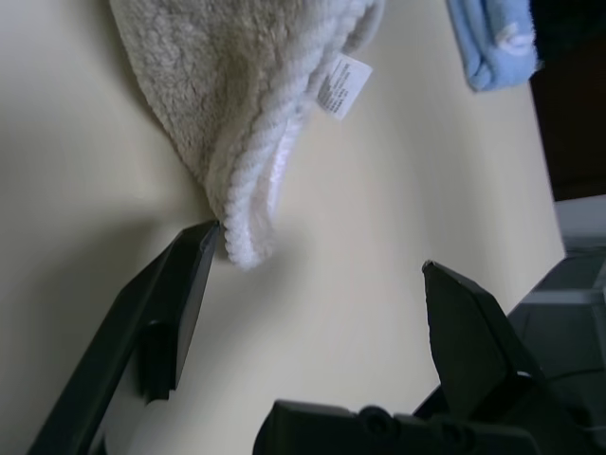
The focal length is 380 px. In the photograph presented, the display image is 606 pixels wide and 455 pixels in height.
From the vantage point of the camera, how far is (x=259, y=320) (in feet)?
0.576

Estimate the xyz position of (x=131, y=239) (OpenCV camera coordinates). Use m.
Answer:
(-0.063, 0.004, 0.137)

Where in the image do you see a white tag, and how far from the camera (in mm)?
(340,85), 230 mm

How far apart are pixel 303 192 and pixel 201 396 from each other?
11.1 centimetres

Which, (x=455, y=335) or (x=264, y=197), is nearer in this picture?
(x=455, y=335)

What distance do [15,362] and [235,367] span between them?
0.265 feet

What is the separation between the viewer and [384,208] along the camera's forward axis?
24.9cm

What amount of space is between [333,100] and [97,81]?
0.133 metres

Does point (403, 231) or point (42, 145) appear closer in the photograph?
point (42, 145)

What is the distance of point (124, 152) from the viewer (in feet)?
0.457

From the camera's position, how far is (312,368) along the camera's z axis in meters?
0.194

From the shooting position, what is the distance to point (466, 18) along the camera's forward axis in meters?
0.351

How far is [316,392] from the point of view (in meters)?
0.194

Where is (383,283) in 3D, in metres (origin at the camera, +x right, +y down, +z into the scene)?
(0.051, 0.036, 0.239)

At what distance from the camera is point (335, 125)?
8.96 inches

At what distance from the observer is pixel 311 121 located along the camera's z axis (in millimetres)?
217

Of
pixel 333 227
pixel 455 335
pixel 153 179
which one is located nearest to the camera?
pixel 455 335

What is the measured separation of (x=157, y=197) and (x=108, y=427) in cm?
9.9
